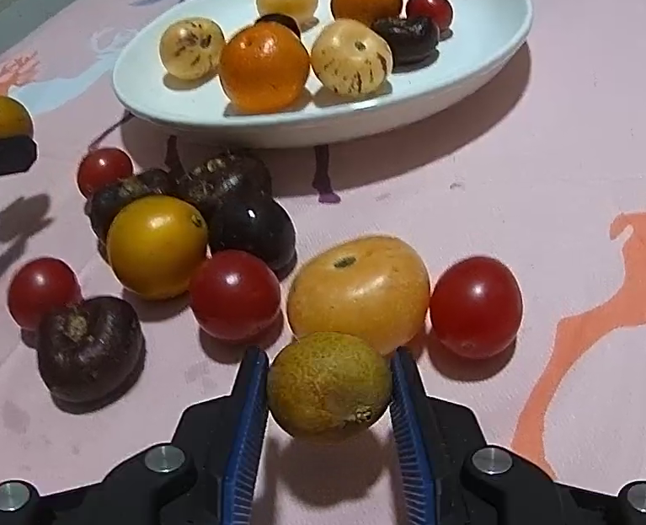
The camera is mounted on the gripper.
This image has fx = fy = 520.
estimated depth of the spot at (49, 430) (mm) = 161
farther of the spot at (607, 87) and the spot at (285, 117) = spot at (607, 87)
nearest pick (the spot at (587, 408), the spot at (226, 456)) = spot at (226, 456)
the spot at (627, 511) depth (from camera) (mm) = 60
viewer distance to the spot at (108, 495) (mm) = 67
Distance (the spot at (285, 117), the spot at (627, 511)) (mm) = 182
